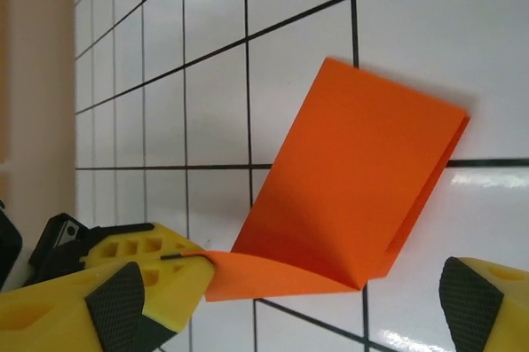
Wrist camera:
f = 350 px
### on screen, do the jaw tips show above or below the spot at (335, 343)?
above

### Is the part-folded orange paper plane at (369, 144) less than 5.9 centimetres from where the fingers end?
no

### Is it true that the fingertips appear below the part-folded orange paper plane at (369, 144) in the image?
yes

